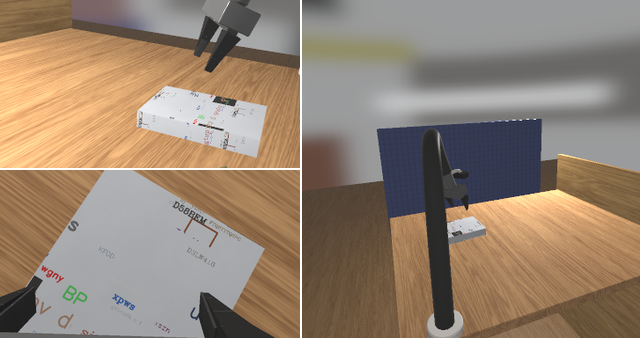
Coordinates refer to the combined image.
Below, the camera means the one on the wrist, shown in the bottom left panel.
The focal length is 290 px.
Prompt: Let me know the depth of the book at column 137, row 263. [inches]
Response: The depth is 8.6 in.

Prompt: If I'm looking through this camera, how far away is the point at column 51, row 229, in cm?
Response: I'd estimate 25.0 cm.

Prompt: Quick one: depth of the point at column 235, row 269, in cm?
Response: 21.9 cm, roughly.

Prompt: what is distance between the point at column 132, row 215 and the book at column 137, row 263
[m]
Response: About 0.038 m.

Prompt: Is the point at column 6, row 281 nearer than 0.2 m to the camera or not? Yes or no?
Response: No

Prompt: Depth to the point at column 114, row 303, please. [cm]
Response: 21.4 cm from the camera.

